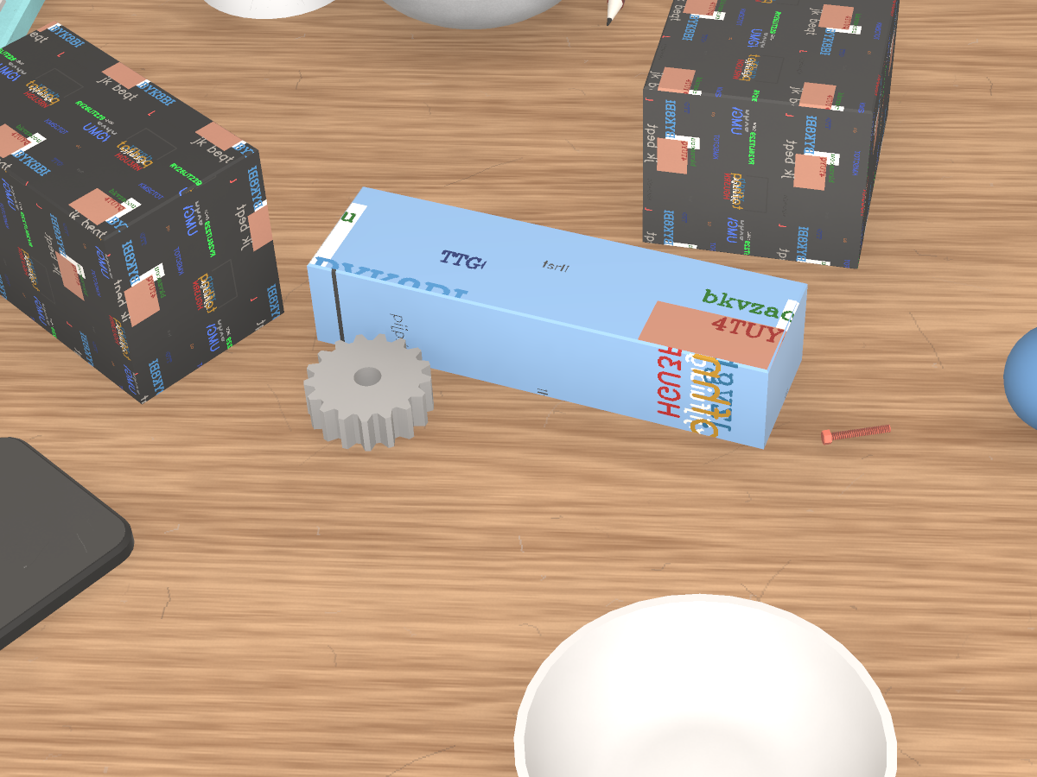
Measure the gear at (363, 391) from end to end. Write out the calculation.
Actual size ≈ 4.5 cm
Endpoints: (307, 400), (431, 382)
Apparent size = √((431 - 307)² + (400 - 382)²) = 125 px
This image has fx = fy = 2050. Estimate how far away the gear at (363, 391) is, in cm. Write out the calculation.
Depth = focal length × actual size / apparent size = 2050 × 4.5 / 125 = 73.8 cm
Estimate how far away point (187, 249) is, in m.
0.728
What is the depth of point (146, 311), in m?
0.728
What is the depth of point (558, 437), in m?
0.731
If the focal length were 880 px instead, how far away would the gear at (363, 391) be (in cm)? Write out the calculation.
Depth = focal length × actual size / apparent size = 880 × 4.5 / 125 = 31.7 cm
